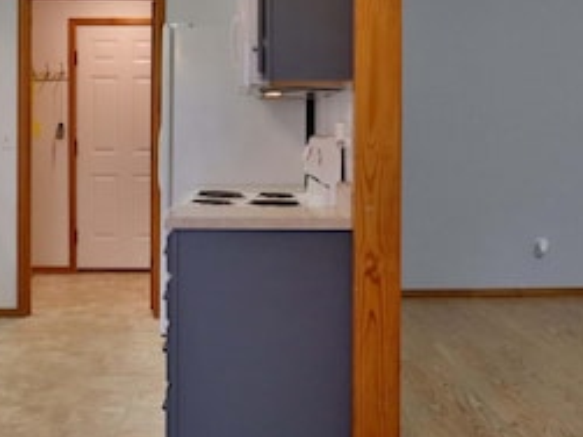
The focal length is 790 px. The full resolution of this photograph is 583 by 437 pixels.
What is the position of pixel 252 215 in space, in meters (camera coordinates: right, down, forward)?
(-0.13, -0.02, 2.58)

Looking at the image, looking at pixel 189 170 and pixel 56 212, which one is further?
pixel 56 212

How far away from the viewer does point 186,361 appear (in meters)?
2.59

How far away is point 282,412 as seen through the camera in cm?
261

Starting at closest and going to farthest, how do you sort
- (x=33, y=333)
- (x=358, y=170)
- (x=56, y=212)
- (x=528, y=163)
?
1. (x=358, y=170)
2. (x=33, y=333)
3. (x=528, y=163)
4. (x=56, y=212)

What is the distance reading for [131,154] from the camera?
6.59m

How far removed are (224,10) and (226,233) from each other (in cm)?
260

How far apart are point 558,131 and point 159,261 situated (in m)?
2.93

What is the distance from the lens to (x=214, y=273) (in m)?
2.55

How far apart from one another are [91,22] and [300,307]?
458 cm

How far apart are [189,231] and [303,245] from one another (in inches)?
14.5

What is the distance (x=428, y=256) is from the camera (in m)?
5.58

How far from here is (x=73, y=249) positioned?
660 cm

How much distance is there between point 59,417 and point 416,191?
3043mm

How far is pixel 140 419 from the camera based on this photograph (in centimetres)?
327

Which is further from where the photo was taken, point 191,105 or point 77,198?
point 77,198

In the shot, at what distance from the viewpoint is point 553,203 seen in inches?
220

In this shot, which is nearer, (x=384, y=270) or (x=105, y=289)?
(x=384, y=270)

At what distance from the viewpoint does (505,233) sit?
560 cm

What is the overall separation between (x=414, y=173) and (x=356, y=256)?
10.1 feet

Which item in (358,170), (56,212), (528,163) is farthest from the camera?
(56,212)

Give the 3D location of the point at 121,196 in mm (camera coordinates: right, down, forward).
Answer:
(-1433, -196, 6619)

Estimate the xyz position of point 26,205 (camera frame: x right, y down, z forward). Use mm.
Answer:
(-1661, -87, 4904)
